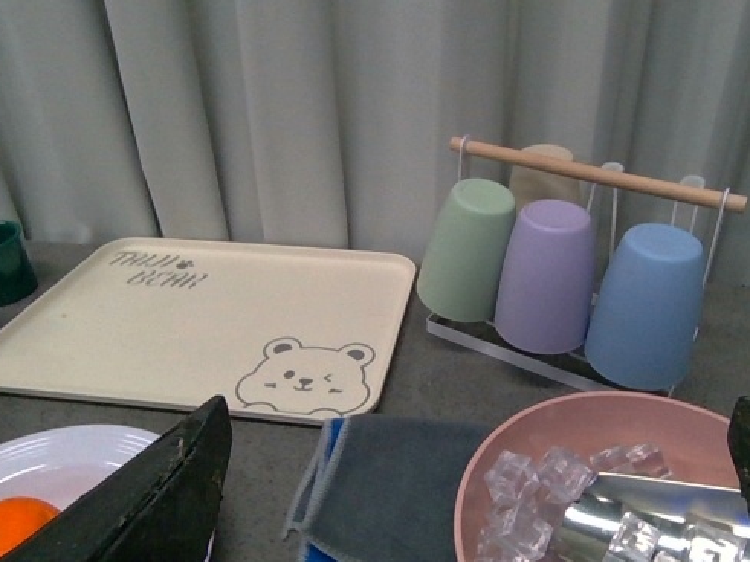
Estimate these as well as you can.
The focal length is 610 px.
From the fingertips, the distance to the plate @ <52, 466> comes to 43.5 centimetres.
